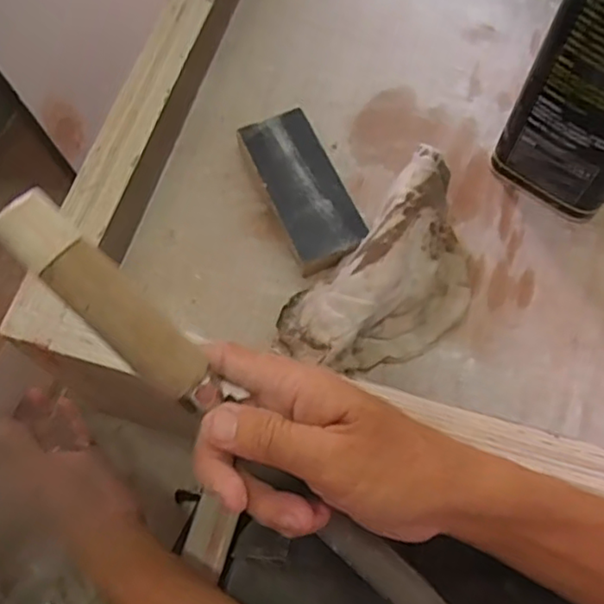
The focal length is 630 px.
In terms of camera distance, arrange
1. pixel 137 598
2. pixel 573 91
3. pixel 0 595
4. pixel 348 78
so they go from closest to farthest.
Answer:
pixel 573 91 < pixel 137 598 < pixel 348 78 < pixel 0 595

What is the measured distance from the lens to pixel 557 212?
455 mm

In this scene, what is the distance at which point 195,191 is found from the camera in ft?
1.567

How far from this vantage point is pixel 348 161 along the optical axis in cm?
47.9

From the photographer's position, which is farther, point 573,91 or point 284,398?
point 573,91

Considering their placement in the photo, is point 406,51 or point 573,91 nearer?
point 573,91

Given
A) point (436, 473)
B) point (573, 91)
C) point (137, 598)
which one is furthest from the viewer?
point (137, 598)

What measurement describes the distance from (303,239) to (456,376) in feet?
0.450

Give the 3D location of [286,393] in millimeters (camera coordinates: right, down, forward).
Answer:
(-7, 41, 282)

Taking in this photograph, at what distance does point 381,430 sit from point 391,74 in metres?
0.343

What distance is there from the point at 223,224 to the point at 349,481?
25.4 cm

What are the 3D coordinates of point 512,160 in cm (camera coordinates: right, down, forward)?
(14.9, -10.0, 44.6)

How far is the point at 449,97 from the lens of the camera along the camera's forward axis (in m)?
0.500

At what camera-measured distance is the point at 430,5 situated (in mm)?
538

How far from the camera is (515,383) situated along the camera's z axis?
1.345ft

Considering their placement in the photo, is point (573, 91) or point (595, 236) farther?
point (595, 236)

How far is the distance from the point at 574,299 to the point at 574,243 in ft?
0.155

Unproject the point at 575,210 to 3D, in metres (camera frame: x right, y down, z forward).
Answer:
(0.195, -0.065, 0.448)

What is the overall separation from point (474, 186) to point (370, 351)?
0.158 m

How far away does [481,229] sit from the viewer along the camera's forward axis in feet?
1.491

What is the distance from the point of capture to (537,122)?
0.405 meters

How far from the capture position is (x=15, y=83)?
0.709 meters

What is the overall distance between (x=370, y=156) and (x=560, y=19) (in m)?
0.169
